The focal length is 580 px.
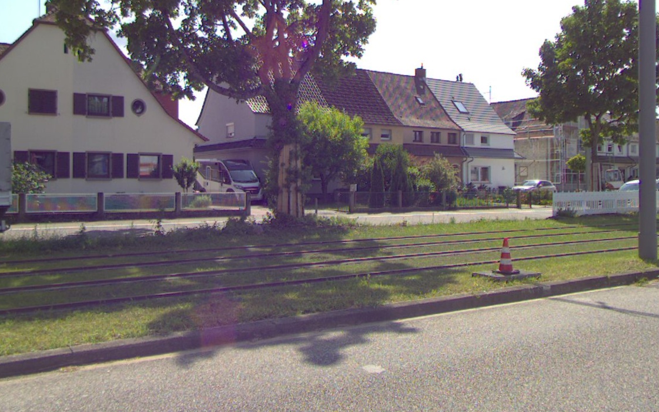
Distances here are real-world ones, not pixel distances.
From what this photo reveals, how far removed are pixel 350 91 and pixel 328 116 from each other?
9.95 m

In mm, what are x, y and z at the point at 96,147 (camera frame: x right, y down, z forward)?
(-11410, -2755, 27271)

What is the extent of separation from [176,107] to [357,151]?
11.0 m

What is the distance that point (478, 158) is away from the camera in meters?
49.9

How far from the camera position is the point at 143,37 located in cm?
1662

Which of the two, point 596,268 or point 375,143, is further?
point 375,143

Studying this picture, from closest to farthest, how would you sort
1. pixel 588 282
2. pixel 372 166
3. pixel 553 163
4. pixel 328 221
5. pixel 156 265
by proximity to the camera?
pixel 588 282, pixel 156 265, pixel 328 221, pixel 372 166, pixel 553 163

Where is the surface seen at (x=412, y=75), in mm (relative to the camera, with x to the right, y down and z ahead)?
(7143, -10959, 50927)

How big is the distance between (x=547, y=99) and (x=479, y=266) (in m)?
20.2

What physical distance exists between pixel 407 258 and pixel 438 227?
659cm

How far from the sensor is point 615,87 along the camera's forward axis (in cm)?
2539

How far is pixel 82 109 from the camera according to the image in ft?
87.4

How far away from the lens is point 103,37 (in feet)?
89.0

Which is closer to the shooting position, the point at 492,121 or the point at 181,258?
the point at 181,258

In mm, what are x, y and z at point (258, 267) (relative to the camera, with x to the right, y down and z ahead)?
(-1208, 998, 9840)

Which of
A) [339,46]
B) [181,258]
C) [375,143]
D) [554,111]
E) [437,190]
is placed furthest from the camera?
[375,143]

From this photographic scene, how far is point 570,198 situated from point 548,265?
16.9 m

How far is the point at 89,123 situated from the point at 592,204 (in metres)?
23.3

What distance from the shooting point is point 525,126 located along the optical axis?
56328mm

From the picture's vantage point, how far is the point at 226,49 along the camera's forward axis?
1677 cm

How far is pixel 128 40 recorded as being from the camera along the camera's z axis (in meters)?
16.3

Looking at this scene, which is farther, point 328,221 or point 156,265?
point 328,221

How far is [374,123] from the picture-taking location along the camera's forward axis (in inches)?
1701
